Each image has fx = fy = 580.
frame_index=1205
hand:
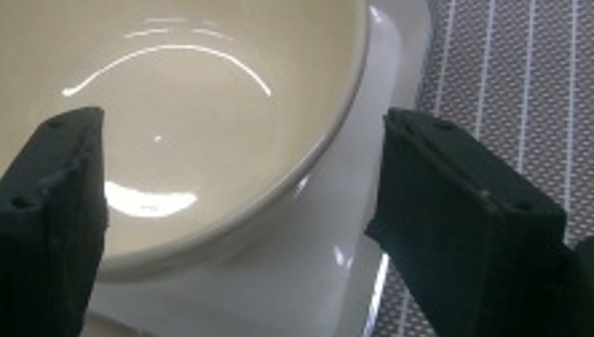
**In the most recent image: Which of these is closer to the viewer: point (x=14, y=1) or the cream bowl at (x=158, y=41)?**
Point (x=14, y=1).

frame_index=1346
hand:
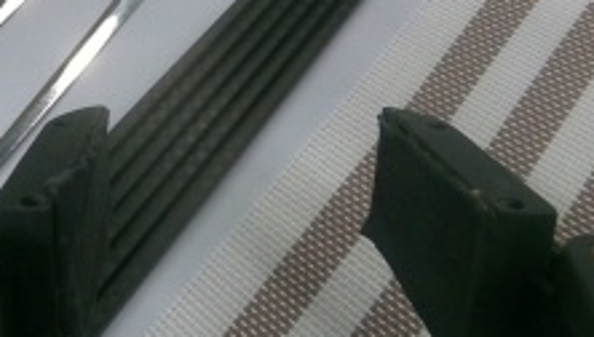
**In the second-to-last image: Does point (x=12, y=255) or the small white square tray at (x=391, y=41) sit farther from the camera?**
The small white square tray at (x=391, y=41).

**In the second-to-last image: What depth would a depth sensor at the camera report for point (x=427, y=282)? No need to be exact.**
9 cm.

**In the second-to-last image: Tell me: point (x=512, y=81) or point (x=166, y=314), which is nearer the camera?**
Point (x=166, y=314).

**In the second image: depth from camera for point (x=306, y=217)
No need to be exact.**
15 cm.

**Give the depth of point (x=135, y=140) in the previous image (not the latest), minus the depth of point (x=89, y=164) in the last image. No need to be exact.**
10 cm.

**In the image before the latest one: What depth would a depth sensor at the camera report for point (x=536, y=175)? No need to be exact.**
19 cm.

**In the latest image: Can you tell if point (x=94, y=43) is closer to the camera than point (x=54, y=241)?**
No.

